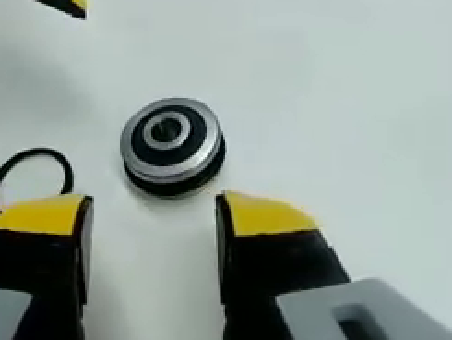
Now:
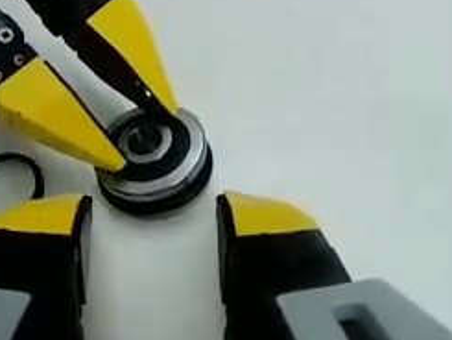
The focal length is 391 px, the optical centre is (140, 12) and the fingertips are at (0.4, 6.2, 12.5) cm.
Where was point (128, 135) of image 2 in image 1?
[151, 125]
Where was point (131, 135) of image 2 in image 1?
[154, 125]
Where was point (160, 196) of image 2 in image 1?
[180, 179]
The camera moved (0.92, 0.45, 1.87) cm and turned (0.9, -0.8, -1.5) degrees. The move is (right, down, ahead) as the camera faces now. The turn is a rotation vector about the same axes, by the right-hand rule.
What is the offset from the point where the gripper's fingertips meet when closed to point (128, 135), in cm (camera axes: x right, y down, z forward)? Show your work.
In image 1: (151, 125)
Lens distortion: small
With the camera's turn undone = (151, 125) rotated by (-0.9, 0.8, 1.5) degrees = (153, 132)
Disparity in x = 153 - 128 = 25 px
Pixels from centre = 153 - 140 = 13 px
Depth = (focal length * move right - pixels from centre * move ahead) / disparity = (391 * 0.92 - 13 * 1.87) / 25 = (359.72 - 24.31) / 25 = 335.41 / 25 = 13.4 cm
Right of the camera: about -0.4 cm
Down from the camera: about 4.4 cm
From the fingertips = (right, down, depth) - fingertips = (-0.4, 4.4, 13.4) - (0.4, 6.2, 12.5) = (-0.8, -1.8, 0.9) cm
Is that point where the fingertips would close? maybe
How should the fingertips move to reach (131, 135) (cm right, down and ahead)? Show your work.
In image 1: (154, 125)
Lens distortion: small
With the camera's turn undone = (154, 125) rotated by (-0.9, 0.8, 1.5) degrees = (156, 132)
Disparity in x = 156 - 131 = 25 px
Pixels from centre = 156 - 140 = 16 px
Depth = (focal length * move right - pixels from centre * move ahead) / disparity = (391 * 0.92 - 16 * 1.87) / 25 = (359.72 - 29.92) / 25 = 329.8 / 25 = 13.2 cm
Right of the camera = (x - centre x) * depth / focal length = (131 - 140) * 13.2 / 391 = -0.3 cm
Down from the camera = (y - centre y) * depth / focal length = (135 - 12) * 13.2 / 391 = 4.2 cm
From the fingertips = (right, down, depth) - fingertips = (-0.3, 4.2, 13.2) - (0.4, 6.2, 12.5) = (-0.7, -2.0, 0.7) cm
Is that point where the fingertips would close? no
